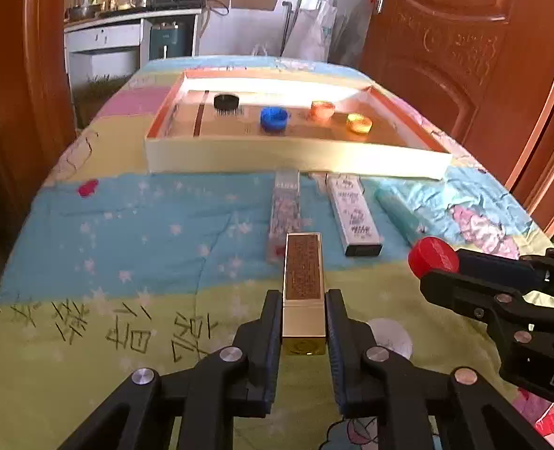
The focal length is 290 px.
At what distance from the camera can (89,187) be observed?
20.7 centimetres

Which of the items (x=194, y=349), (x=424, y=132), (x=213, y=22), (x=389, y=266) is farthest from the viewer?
(x=213, y=22)

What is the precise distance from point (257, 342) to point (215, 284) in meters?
0.078

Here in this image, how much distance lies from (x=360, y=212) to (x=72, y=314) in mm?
203

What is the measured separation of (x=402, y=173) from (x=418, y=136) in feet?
0.296

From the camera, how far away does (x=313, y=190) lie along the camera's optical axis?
234 millimetres

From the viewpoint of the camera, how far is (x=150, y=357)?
0.401 ft

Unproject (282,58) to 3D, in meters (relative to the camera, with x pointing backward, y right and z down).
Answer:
(-0.645, 0.005, -0.418)

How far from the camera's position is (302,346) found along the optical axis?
0.360 ft

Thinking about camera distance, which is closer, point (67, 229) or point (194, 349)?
point (194, 349)

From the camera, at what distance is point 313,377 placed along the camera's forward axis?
0.127 metres

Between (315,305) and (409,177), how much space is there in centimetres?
21.5

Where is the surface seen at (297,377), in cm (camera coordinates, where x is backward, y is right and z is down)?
(-12.7, 0.9, 7.4)

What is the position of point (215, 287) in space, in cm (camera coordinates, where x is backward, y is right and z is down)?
(-16.0, -3.5, 3.5)

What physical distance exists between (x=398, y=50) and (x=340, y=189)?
2.976 feet

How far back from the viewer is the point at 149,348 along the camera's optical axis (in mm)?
126

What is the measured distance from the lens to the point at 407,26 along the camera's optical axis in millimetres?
741

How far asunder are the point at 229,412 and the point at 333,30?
6.095 feet

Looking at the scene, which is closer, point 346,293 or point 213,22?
point 346,293

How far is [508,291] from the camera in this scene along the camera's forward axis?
95mm

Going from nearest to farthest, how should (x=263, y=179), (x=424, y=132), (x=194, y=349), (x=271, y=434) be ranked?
(x=271, y=434) < (x=194, y=349) < (x=263, y=179) < (x=424, y=132)

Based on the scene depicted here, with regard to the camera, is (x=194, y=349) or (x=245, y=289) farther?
(x=245, y=289)

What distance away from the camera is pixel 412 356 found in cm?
13.6
